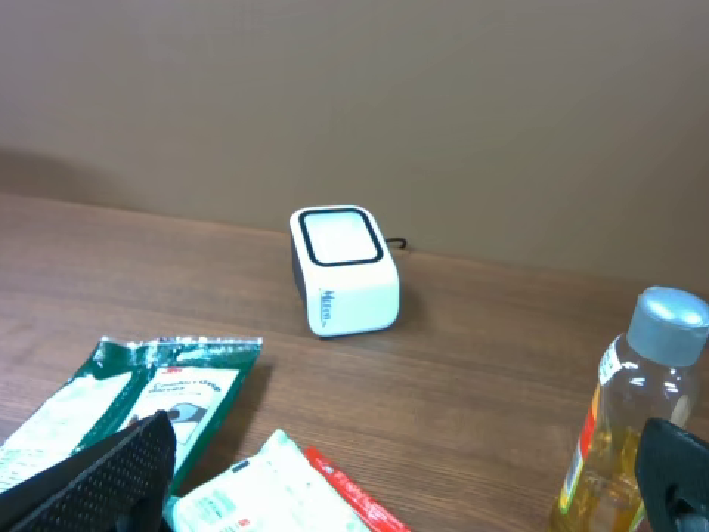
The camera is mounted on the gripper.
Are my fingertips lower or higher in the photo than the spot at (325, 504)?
higher
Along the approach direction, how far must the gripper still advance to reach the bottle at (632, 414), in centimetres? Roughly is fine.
about 10 cm
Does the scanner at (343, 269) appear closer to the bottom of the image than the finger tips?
no
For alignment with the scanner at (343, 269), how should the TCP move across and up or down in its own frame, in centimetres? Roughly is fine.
6 cm left; 12 cm down
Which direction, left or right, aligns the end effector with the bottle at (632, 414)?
right
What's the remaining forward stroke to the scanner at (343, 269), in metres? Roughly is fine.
about 0.33 m
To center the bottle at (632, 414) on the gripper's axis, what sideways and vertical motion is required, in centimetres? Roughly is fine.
10 cm right; 8 cm down
